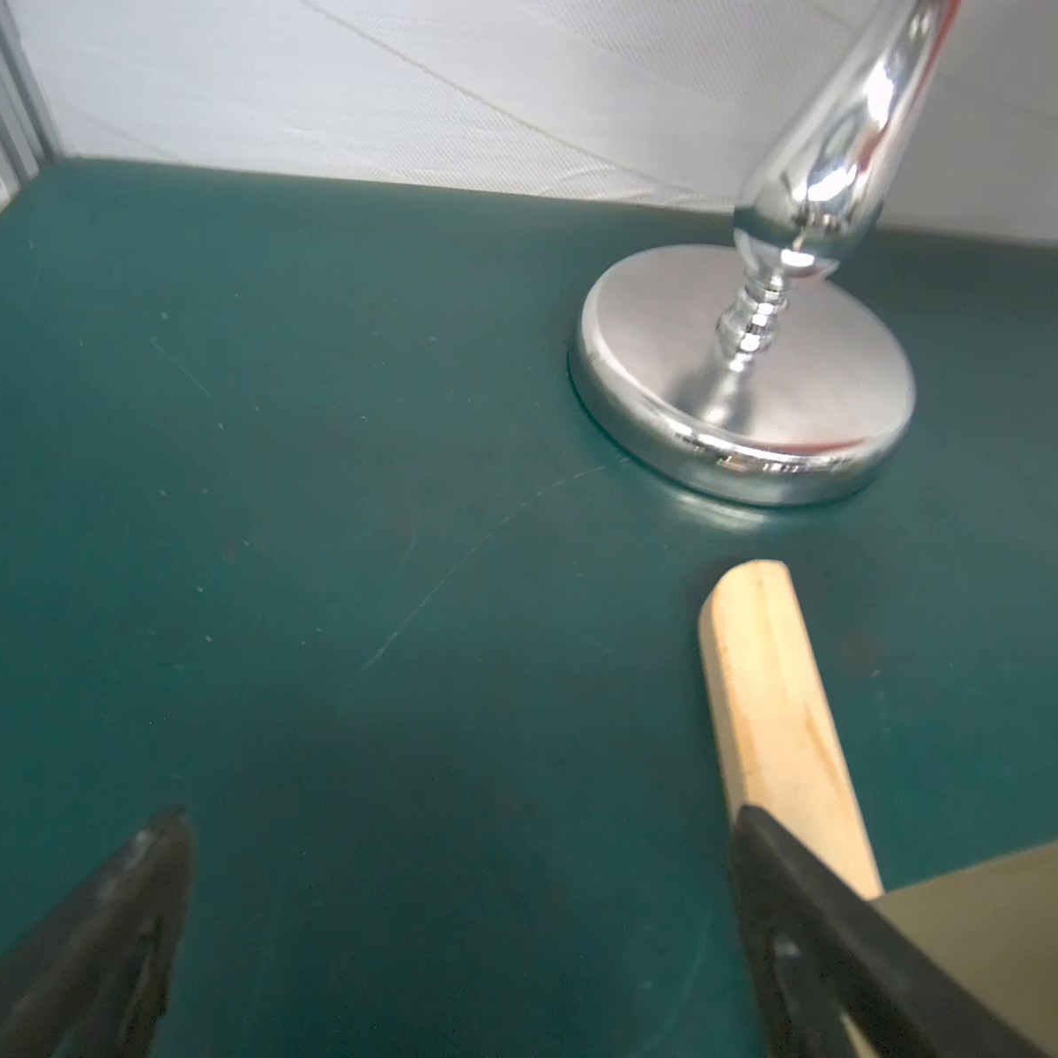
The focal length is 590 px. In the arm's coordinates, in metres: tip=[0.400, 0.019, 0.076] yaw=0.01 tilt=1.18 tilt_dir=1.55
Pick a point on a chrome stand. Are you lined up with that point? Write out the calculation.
Chrome stand: pixel (742, 395)
Where the gripper would land if lowered vertically: (445, 921)
Offset right in the picture ≈ 0.118 m
Offset up in the picture ≈ 0.166 m
Picture right, in the arm's axes = (cos(yaw), sin(yaw)) = (cos(0.01), sin(0.01)) = (1.000, 0.010)
Picture up, in the arm's axes = (-sin(yaw), cos(yaw)) = (-0.010, 1.000)
Move = offset right * picture right + offset up * picture up = 0.118 * (1.000, 0.010) + 0.166 * (-0.010, 1.000) = (0.116, 0.167) m
Target = tip + move = (0.400, 0.019) + (0.116, 0.167) = (0.516, 0.186) m
Length of the move = sqrt(0.116^2 + 0.167^2) = 0.203 m
Lined up (within 0.02 m)? 0.203 >= 0.02, so no
